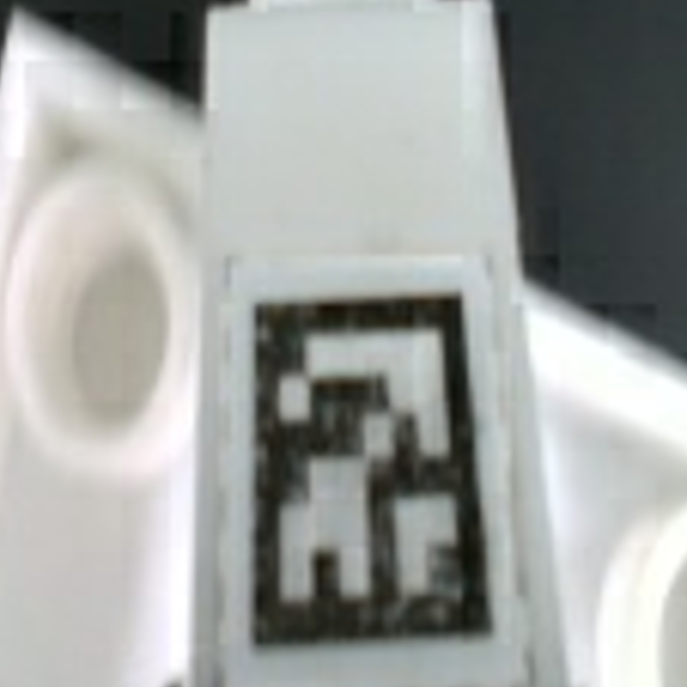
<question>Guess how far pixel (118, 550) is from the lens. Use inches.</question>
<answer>7.7 inches</answer>
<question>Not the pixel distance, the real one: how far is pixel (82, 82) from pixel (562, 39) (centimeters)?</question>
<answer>10.4 centimeters</answer>
